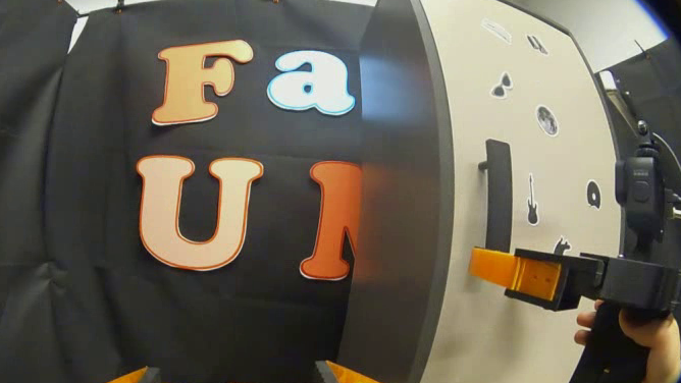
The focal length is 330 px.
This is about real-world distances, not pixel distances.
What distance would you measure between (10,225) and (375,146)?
83.8cm

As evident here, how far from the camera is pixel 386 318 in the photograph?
420 mm

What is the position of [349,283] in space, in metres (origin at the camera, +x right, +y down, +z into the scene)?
(0.029, 0.248, 0.762)

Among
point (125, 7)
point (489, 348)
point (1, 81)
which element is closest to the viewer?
point (489, 348)

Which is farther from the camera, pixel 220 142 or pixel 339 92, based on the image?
pixel 339 92

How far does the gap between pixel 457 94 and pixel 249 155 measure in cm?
55.7

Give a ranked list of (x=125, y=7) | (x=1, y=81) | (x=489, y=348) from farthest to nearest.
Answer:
(x=125, y=7)
(x=1, y=81)
(x=489, y=348)

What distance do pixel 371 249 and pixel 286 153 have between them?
0.376 meters

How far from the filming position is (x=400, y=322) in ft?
1.236

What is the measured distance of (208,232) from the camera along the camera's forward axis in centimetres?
72.3

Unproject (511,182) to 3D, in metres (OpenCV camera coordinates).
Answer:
(0.188, -0.015, 0.320)

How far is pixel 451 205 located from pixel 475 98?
155 millimetres

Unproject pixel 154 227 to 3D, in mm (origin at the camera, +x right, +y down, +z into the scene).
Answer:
(-448, 96, 692)

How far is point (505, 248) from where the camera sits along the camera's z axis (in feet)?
1.014

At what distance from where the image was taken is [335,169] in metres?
0.793

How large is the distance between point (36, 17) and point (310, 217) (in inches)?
41.08

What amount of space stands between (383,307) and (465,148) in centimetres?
26.9

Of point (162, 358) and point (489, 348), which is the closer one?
point (489, 348)

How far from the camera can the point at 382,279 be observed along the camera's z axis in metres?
0.476

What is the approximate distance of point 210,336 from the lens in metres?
0.671

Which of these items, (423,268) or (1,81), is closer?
(423,268)

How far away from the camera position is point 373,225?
56.5cm

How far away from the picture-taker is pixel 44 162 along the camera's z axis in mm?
581
